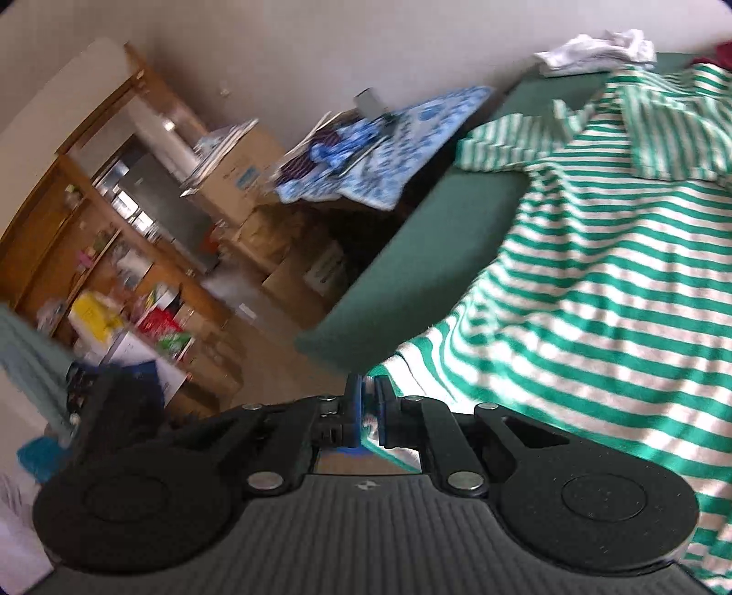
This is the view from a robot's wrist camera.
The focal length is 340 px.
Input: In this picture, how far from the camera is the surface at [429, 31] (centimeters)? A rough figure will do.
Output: Around 67 cm.
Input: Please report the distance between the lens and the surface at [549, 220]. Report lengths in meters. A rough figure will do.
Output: The camera is 0.29 m from the surface at [549, 220].
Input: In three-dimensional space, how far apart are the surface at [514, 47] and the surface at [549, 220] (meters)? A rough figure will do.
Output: That's roughly 0.62 m.
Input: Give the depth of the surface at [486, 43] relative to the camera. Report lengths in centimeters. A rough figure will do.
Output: About 62 cm.
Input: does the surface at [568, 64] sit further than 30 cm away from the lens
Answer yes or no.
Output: yes
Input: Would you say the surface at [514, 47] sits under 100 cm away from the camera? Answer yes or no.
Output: yes
